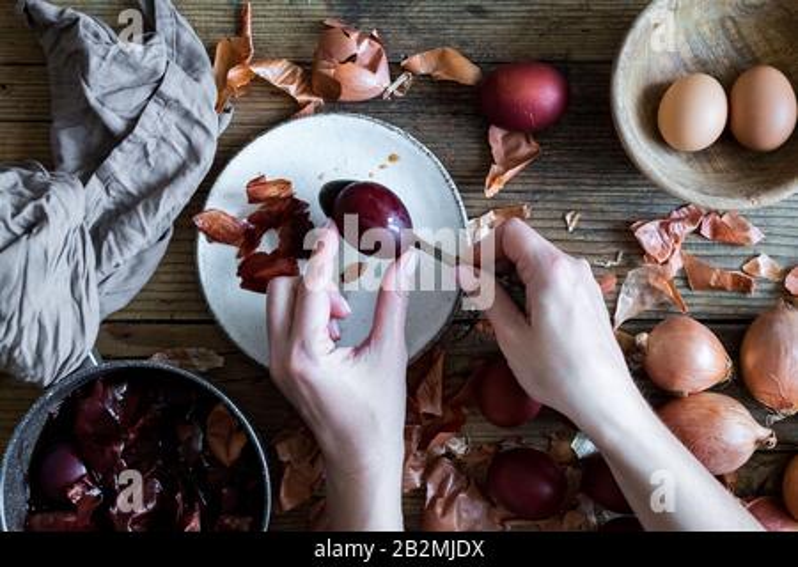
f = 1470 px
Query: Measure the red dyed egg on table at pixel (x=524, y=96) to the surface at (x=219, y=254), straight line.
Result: 22.7 cm.
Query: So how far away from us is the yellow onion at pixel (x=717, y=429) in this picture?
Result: 94.2 cm.
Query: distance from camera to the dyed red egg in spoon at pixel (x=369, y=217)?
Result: 94.0 cm.
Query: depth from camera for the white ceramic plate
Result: 98.8 cm.
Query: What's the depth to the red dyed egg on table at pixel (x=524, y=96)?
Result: 96.1 cm.
